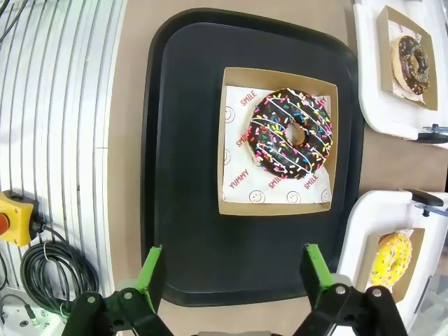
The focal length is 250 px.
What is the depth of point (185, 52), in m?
0.25
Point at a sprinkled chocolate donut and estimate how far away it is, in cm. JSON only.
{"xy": [285, 106], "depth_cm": 24.0}
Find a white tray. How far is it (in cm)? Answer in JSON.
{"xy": [389, 115], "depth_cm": 31.3}
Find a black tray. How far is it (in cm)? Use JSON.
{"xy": [226, 259], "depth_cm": 29.2}
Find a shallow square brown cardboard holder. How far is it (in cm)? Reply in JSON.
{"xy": [245, 77], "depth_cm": 24.8}
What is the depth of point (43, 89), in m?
0.34
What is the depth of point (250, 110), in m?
0.27
